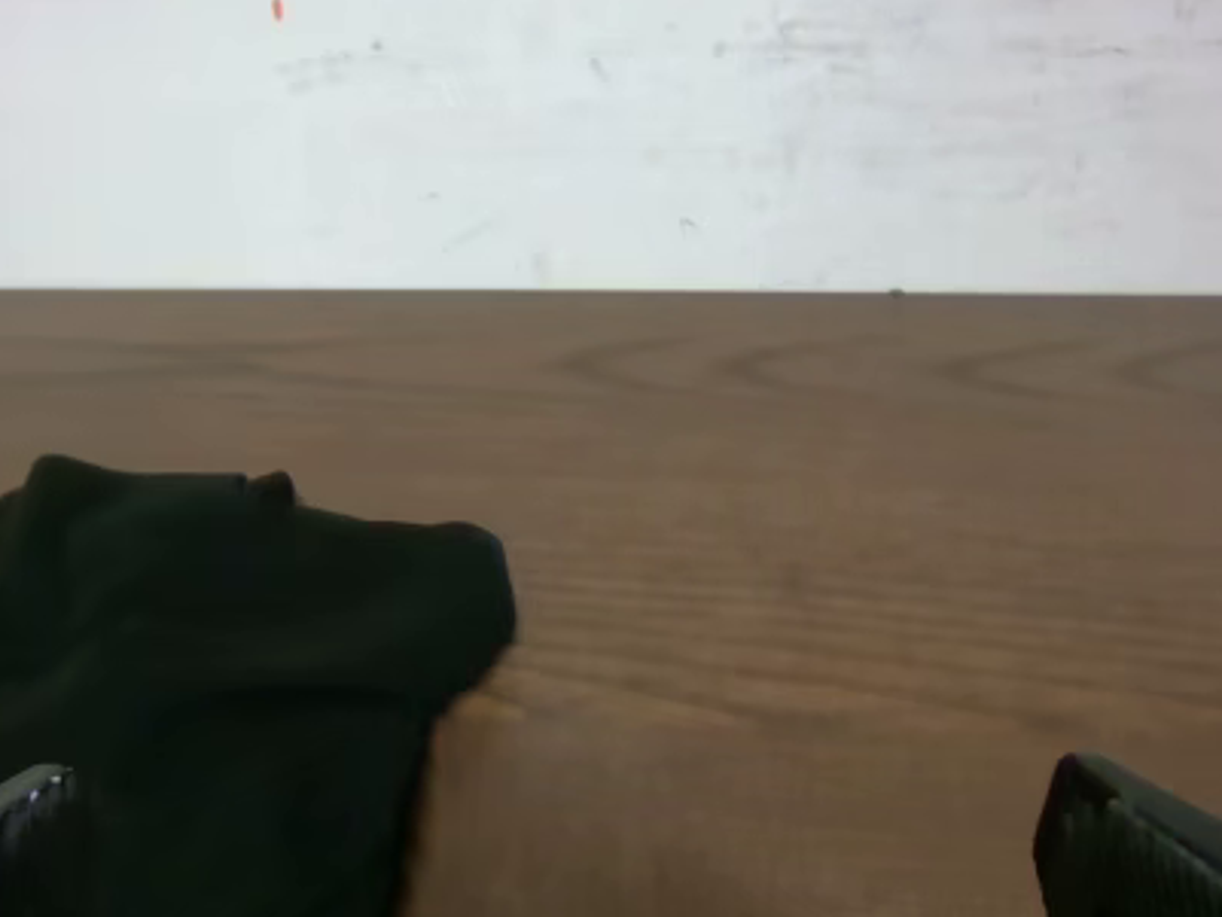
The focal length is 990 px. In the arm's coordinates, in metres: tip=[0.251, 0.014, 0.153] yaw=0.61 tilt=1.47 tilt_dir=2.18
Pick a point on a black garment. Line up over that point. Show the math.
Black garment: at (205, 641)
Going straight down, the gripper lands: below the image
Offset right in the image ≈ -0.093 m
Offset up in the image ≈ 0.139 m
Image right, in the arm's axes = (cos(yaw), sin(yaw)) = (cos(0.61), sin(0.61)) = (0.820, 0.573)
Image up, in the arm's axes = (-sin(yaw), cos(yaw)) = (-0.573, 0.820)
Move = offset right × image right + offset up × image up = -0.093 × (0.820, 0.573) + 0.139 × (-0.573, 0.820) = (-0.156, 0.061) m
New position = tip + move = (0.251, 0.014) + (-0.156, 0.061) = (0.095, 0.075) m
Length of the move = √((-0.156)² + 0.061²) = 0.168 m
Lined up already (within 0.02 m)? 0.168 ≥ 0.02, so no
